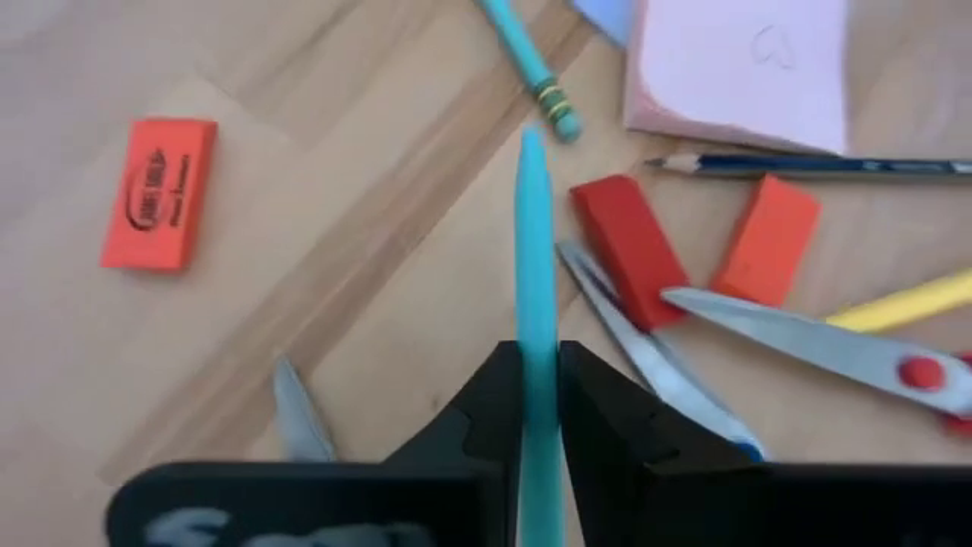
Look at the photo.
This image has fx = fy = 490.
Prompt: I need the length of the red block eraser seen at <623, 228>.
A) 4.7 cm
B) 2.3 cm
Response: A)

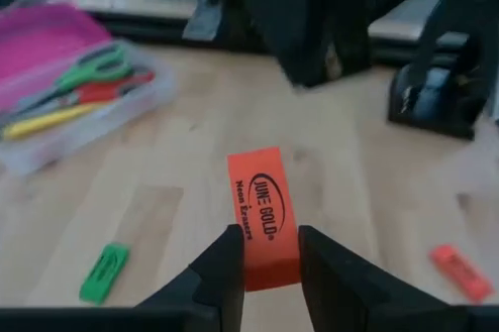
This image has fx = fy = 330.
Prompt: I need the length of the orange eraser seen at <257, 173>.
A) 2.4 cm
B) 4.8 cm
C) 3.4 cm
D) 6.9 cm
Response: B)

